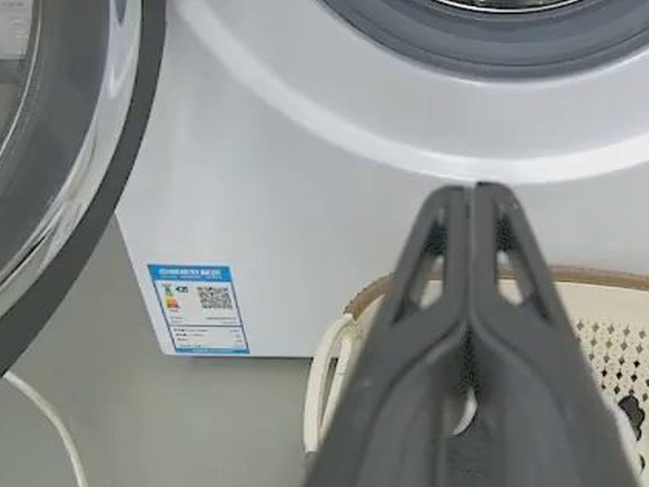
Estimate how far from the lens the spot at pixel 218,161 is. Give it in cm. Roughly is fine.
=> 58 centimeters
From the camera, how far is the spot at pixel 261,327, in cm? Roughly is fine.
=> 69 centimeters
What's the depth to the spot at pixel 147,421, in cm? Roughly is fine.
=> 72 centimeters
The spot at pixel 585,56 — depth, in cm? Roughly is fine.
=> 49 centimeters
What's nearer the camera in this picture, the spot at pixel 606,17 or the spot at pixel 62,111?
=> the spot at pixel 62,111
